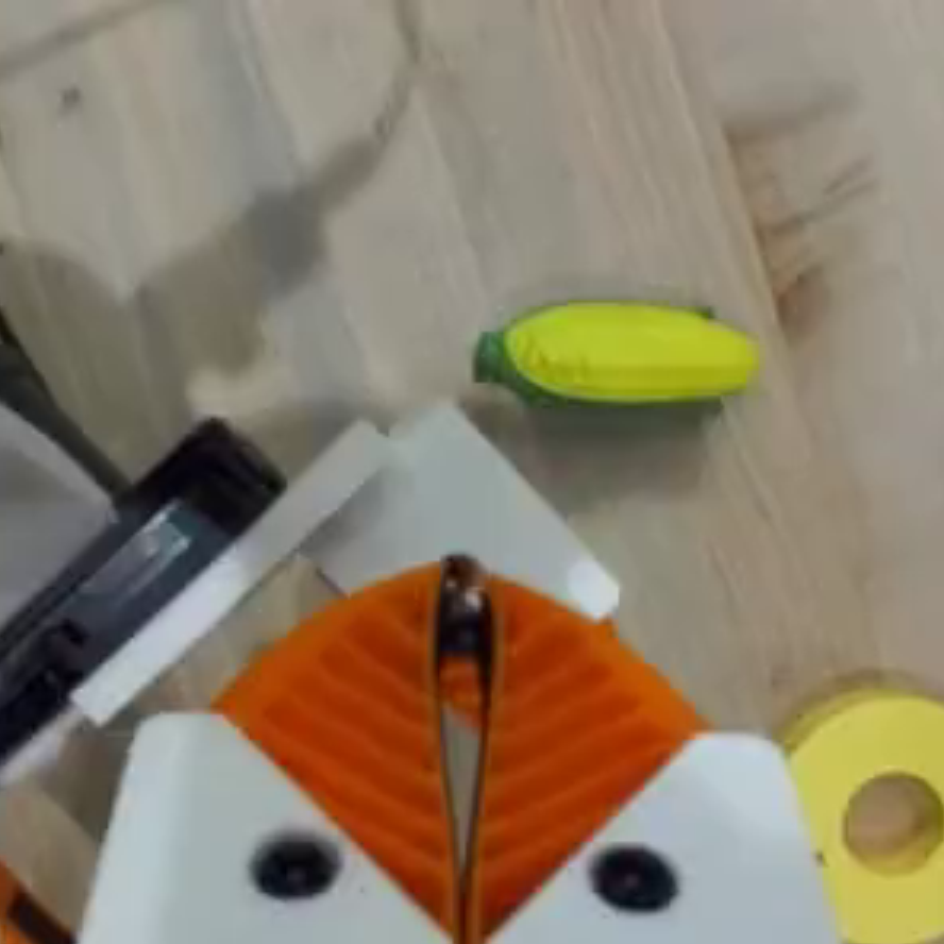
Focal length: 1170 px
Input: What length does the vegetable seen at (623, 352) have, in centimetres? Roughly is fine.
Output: 9cm
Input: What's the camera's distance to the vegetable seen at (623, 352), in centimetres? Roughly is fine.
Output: 36cm
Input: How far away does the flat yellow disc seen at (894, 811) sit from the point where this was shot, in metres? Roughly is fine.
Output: 0.41m
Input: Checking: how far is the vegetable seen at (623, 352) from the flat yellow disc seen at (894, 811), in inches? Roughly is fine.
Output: 8in
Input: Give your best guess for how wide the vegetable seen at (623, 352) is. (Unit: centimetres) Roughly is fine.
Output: 3cm
